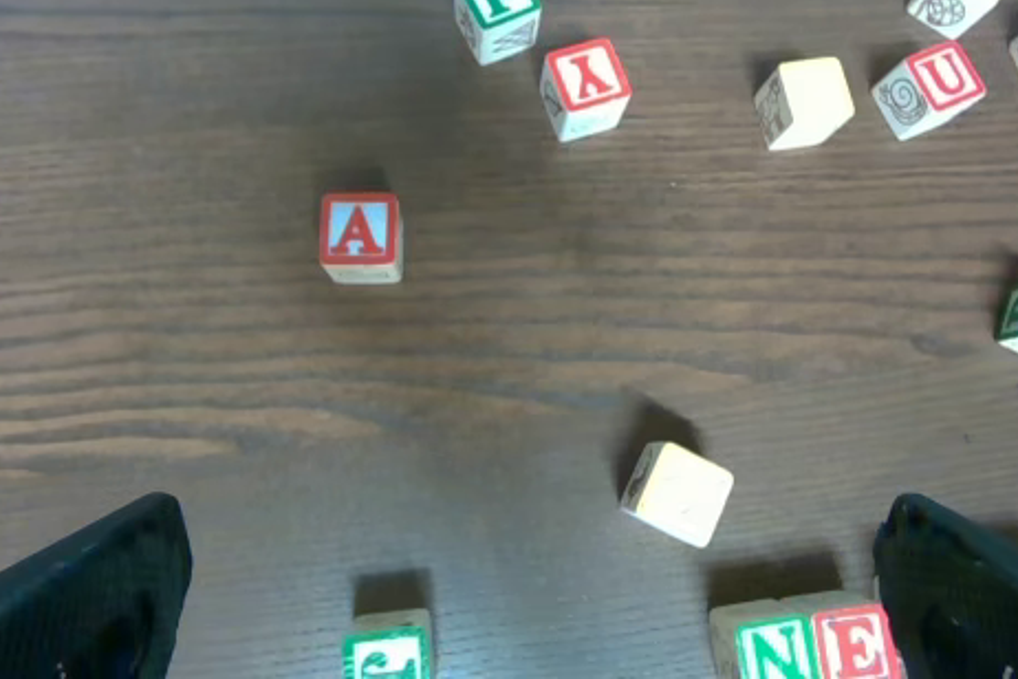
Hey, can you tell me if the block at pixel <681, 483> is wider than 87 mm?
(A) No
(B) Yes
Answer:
A
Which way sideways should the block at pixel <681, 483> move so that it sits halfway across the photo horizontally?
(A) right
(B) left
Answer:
B
